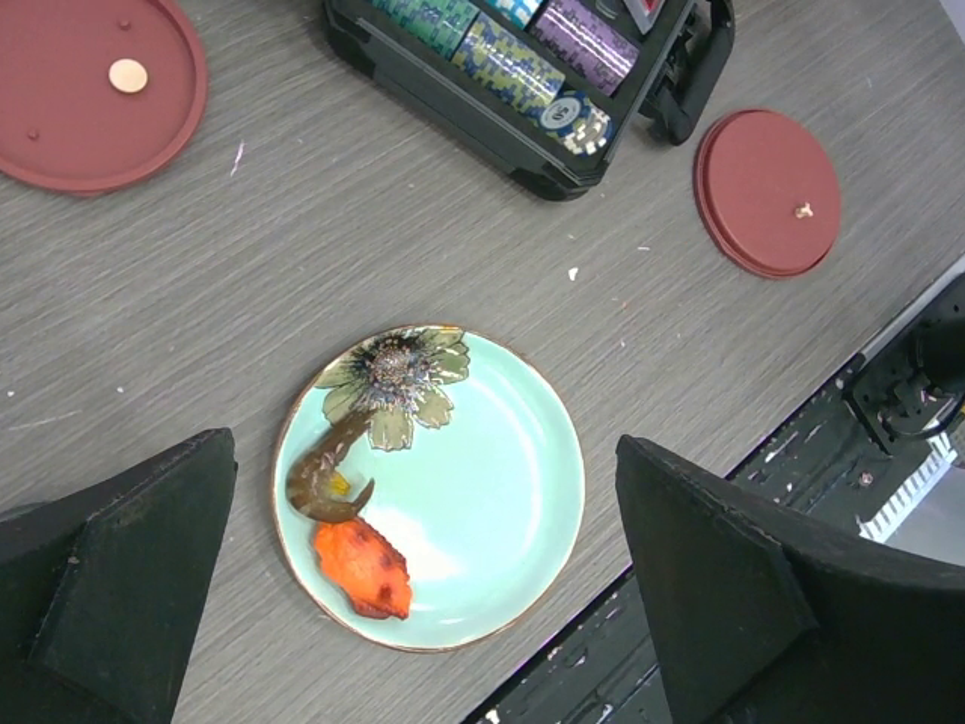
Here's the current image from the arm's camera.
How broad is the plate at <475, 504>?
=> 19.7cm.
Camera distance of the plate at <475, 504>?
=> 42.1cm.
If you measured straight from the plate at <475, 504> to the top lid at <73, 79> with a ruler, what would you get?
=> 35.6cm.
